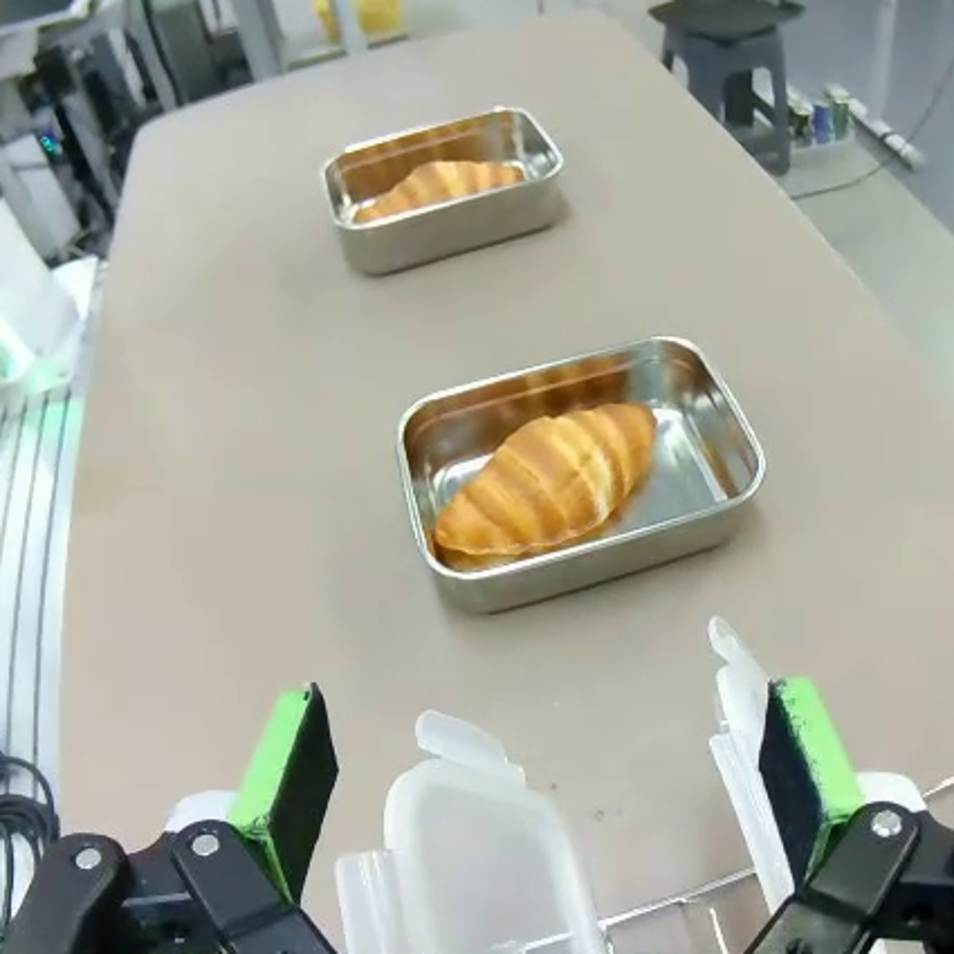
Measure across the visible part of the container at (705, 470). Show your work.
Real size ~ 12.9 cm
Edges: (551, 365), (612, 579)
Apparent size = sqrt((612 - 551)**2 + (579 - 365)**2) = 223 px
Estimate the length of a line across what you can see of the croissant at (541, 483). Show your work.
Real size ~ 13.0 cm
Edges: (439, 518), (652, 447)
Apparent size = sqrt((652 - 439)**2 + (518 - 447)**2) = 225 px
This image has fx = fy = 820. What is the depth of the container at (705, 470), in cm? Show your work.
Distance from the camera = focal length * real size / apparent size = 820 * 12.9 / 223 = 47.4 cm
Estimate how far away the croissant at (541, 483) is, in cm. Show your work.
Distance from the camera = focal length * real size / apparent size = 820 * 13.0 / 225 = 47.4 cm
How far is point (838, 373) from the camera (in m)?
0.507
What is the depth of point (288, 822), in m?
0.122
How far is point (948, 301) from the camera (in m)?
1.744
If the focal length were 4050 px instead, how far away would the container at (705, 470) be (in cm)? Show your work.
Distance from the camera = focal length * real size / apparent size = 4050 * 12.9 / 223 = 234.3 cm
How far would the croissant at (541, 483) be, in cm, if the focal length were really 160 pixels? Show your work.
Distance from the camera = focal length * real size / apparent size = 160 * 13.0 / 225 = 9.2 cm
